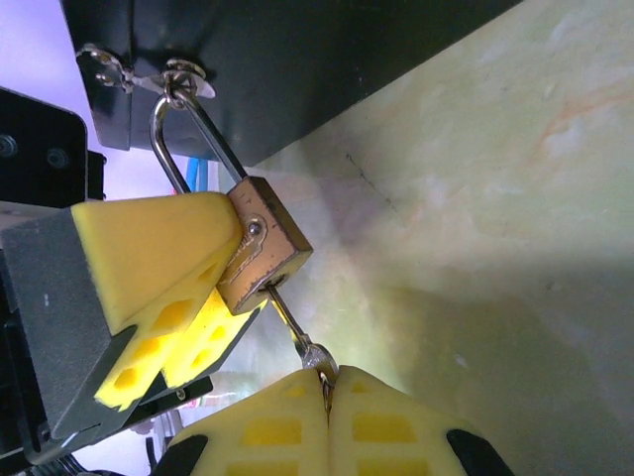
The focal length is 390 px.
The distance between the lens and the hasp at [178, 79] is 116 mm.
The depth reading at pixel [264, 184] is 104 mm.
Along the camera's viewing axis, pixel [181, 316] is 103 mm out.
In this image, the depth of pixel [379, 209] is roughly 117 mm.
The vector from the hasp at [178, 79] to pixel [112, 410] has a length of 97 mm.
